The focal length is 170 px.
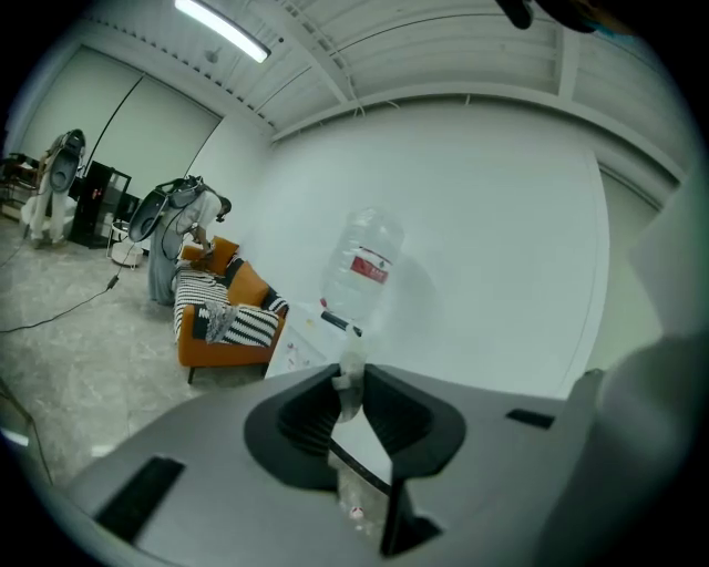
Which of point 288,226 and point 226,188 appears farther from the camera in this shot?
point 226,188

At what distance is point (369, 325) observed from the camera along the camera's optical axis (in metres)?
0.842

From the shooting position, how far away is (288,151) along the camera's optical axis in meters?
1.988

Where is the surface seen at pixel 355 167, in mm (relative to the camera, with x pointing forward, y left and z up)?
(1186, -14, 934)

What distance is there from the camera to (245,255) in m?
1.802

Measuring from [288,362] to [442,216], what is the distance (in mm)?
1036

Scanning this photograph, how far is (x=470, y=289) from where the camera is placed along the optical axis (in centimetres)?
64.6

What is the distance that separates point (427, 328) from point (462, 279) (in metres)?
0.272

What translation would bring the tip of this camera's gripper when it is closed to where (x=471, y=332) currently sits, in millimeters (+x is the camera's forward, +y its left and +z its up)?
(496, -491, -155)

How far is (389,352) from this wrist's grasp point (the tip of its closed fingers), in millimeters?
729

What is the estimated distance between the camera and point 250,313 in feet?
3.089

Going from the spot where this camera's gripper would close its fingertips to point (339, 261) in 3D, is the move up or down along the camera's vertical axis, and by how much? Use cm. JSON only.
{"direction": "up", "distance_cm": 14.1}

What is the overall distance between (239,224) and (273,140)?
5.266 feet

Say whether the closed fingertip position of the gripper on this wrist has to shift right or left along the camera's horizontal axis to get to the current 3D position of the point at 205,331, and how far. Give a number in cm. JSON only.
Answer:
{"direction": "left", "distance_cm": 79.4}

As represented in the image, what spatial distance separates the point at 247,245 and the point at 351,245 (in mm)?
1782

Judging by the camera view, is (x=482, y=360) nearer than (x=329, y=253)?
Yes

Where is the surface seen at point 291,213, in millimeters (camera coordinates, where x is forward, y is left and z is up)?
(1471, 585, 674)

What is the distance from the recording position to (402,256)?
838mm

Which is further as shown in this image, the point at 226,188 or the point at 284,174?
the point at 226,188

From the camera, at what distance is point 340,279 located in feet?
2.147

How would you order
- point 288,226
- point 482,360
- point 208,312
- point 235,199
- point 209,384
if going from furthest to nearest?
point 235,199, point 288,226, point 209,384, point 208,312, point 482,360

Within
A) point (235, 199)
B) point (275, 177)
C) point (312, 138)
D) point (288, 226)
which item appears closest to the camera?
point (288, 226)

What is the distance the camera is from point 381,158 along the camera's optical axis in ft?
3.500

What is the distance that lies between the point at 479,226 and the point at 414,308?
50.9 cm

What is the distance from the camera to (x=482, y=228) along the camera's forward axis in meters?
0.657

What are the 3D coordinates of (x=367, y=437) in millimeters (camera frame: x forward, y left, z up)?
(624, -66, -734)

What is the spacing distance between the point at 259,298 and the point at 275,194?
1.361 metres
